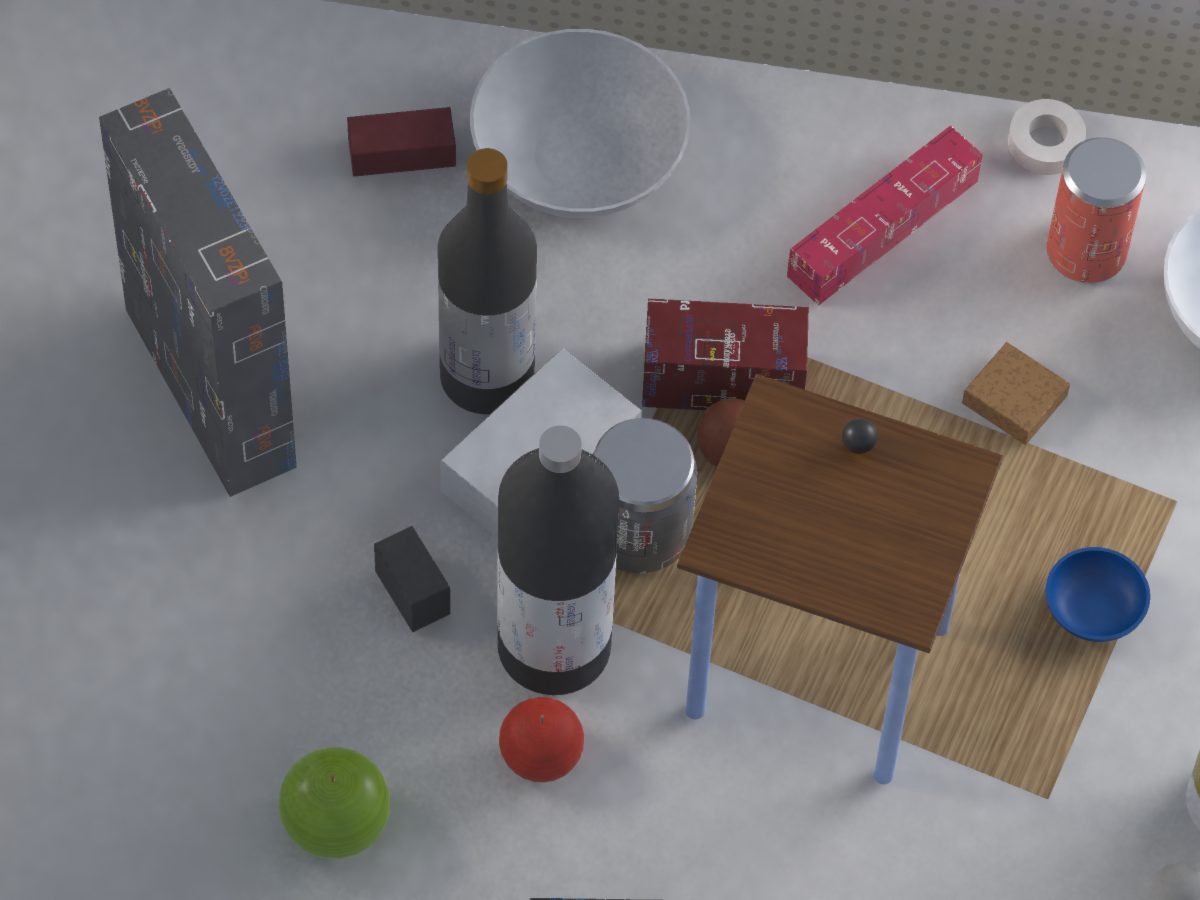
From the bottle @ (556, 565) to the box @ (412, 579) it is 0.21 m.
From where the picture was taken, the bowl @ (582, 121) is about 3.53 m away.
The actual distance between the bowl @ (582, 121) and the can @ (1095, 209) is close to 0.44 m.
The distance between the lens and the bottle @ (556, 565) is 3.08 m.
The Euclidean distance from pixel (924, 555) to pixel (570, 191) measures 0.59 m.
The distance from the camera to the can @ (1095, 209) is 3.37 m.
